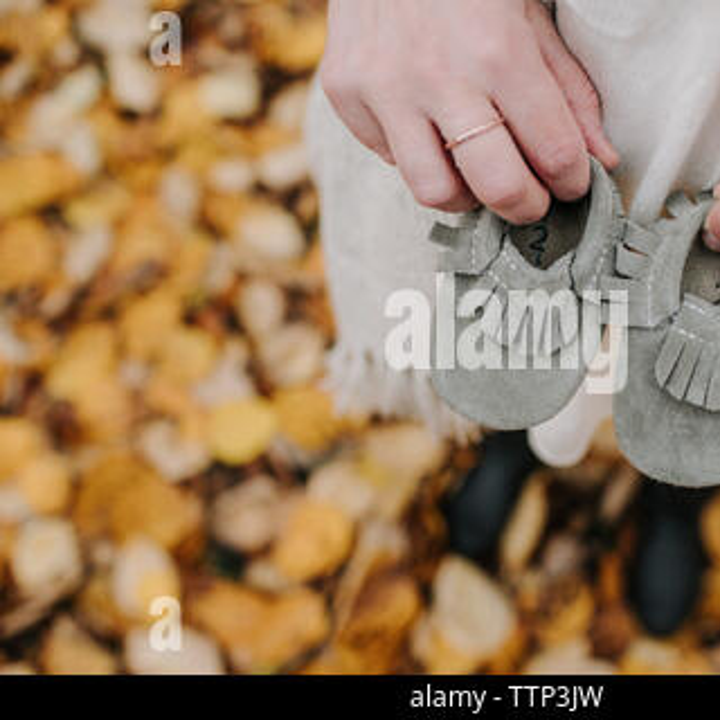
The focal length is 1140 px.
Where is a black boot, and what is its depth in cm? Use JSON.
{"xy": [667, 556], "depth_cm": 79.5}
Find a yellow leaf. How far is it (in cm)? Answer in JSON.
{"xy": [241, 430], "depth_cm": 82.6}
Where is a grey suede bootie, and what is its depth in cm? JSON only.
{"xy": [703, 352], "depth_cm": 52.2}
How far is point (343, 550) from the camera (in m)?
0.790
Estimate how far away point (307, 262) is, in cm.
89.5
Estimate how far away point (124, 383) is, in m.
0.833
